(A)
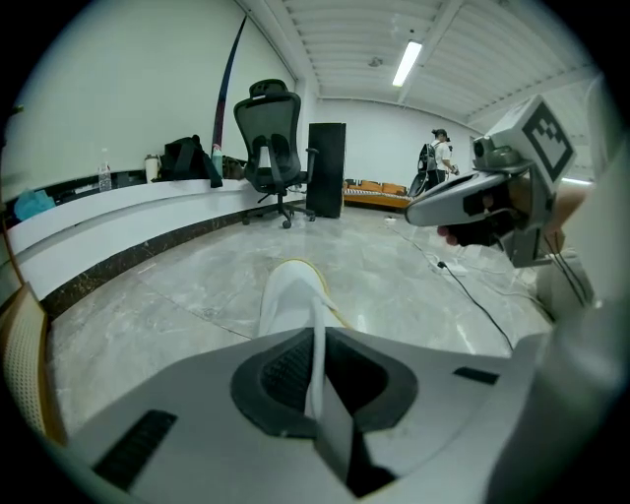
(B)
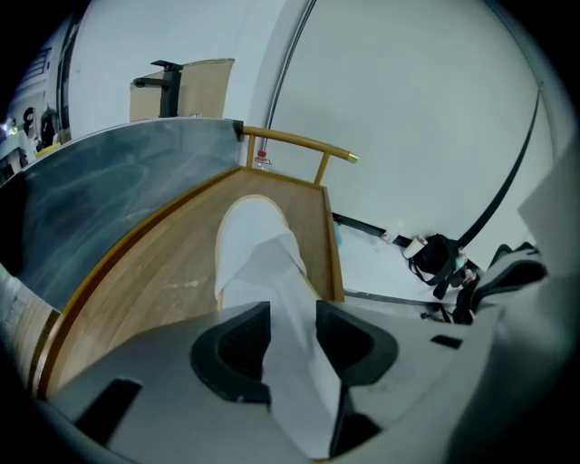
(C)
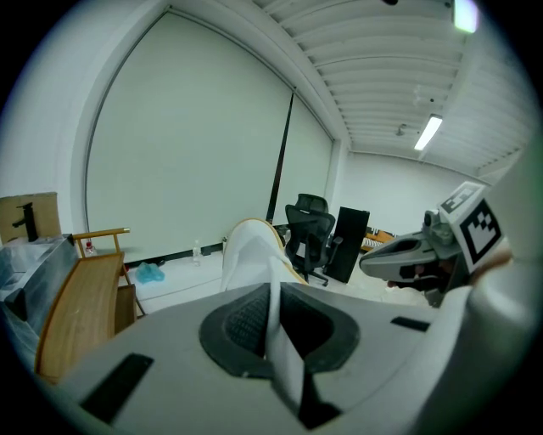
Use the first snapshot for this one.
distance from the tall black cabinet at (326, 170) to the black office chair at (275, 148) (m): 0.67
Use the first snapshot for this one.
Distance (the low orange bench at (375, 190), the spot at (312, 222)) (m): 2.56
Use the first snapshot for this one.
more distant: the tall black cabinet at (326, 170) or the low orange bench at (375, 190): low orange bench
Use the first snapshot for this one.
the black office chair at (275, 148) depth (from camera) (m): 0.98
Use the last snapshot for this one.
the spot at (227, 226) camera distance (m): 1.22
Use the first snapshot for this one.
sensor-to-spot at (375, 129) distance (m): 2.85
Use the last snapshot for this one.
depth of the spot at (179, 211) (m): 0.84
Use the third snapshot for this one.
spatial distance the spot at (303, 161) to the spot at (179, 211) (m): 1.81
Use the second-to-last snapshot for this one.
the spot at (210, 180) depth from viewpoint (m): 0.28
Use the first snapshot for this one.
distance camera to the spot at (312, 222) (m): 1.46
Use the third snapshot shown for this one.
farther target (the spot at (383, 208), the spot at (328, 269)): spot at (383, 208)
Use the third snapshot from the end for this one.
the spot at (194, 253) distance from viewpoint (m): 0.65
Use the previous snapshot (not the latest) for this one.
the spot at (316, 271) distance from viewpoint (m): 0.18
